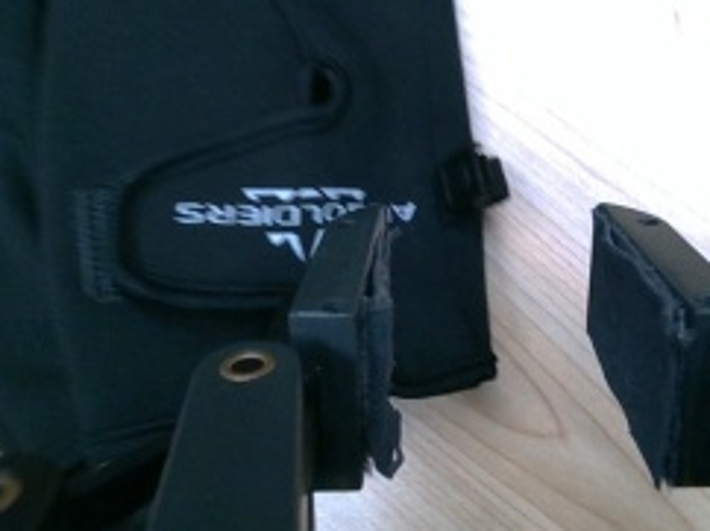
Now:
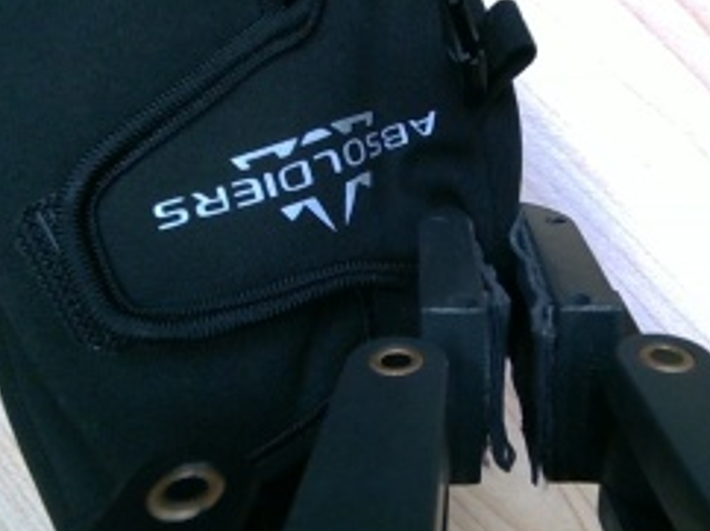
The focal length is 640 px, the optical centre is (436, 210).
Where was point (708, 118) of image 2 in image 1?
out of view
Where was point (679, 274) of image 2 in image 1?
[615, 123]
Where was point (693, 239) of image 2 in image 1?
[626, 84]
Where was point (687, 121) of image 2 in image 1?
out of view
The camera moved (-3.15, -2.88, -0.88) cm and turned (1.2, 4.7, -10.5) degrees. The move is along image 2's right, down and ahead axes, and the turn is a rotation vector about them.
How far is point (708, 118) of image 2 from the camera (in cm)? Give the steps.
In image 1: out of view, so can't triangulate
Estimated depth ≈ 18.5 cm
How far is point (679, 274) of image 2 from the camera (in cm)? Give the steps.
In image 1: (615, 123)
Lens distortion: small
Corrected for the turn = (615, 123) rotated by (-1.2, -4.7, 10.5) degrees = (571, 167)
Disparity in x = 571 − 679 = -108 px
Pixels from centre = 571 − 436 = 135 px
Depth = (focal length × move right − pixels from centre × move ahead) ÷ disparity = (640 × (-3.15) − 135 × (-0.88)) ÷ (-108) = (-2016 − (-118.8)) ÷ (-108) = -1897.2 ÷ (-108) = 17.6 cm
